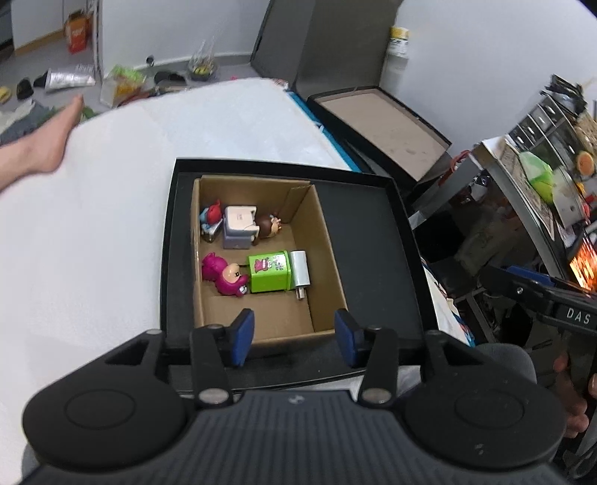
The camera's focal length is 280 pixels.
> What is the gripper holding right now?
Nothing.
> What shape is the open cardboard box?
The open cardboard box is rectangular.
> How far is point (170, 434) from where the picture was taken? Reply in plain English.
The scene depth at point (170, 434) is 4.4 cm.
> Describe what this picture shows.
A gripper with blue-tipped jaws is above a cardboard box of small colourful toys, set in a black tray on a white surface in a cluttered room.
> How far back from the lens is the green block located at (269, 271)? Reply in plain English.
The camera sees the green block located at (269, 271) at a depth of 33.7 cm.
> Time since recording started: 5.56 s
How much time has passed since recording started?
5.56 s have passed since recording started.
